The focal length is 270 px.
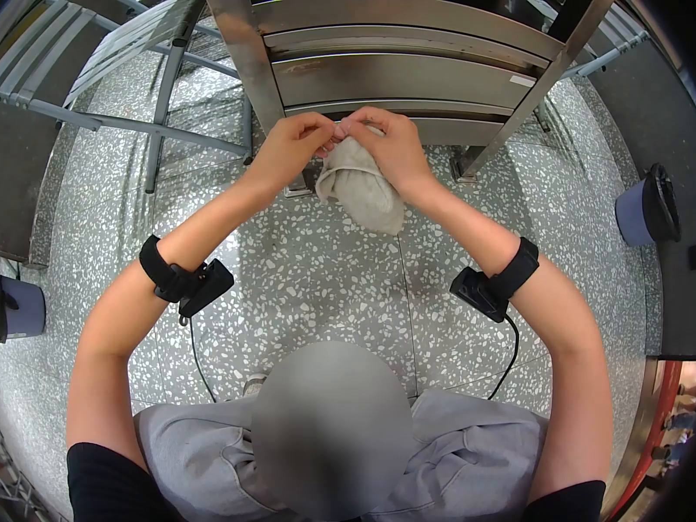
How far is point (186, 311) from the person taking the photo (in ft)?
0.81

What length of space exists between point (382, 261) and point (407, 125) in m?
0.35

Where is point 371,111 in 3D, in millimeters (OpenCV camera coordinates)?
(27, -154, 245)

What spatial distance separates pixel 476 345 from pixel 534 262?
0.42 metres

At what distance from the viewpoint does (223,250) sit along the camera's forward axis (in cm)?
55.5

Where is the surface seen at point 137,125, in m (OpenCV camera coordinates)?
(-0.434, -0.291, 0.379)

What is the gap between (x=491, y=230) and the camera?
0.21m

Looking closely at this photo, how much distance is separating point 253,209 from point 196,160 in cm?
53.2

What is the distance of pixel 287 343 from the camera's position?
1.736 ft

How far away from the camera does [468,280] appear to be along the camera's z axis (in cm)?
25.9

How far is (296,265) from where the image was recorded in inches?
21.75

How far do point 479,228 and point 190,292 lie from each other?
276mm

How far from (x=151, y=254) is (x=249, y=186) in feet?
0.35

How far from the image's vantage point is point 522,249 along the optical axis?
0.19 m

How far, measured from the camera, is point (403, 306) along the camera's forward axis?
0.55 meters

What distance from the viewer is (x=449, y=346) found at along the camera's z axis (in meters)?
0.54

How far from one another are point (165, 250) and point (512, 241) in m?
0.30

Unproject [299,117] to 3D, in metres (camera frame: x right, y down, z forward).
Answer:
(-0.045, -0.141, 0.234)
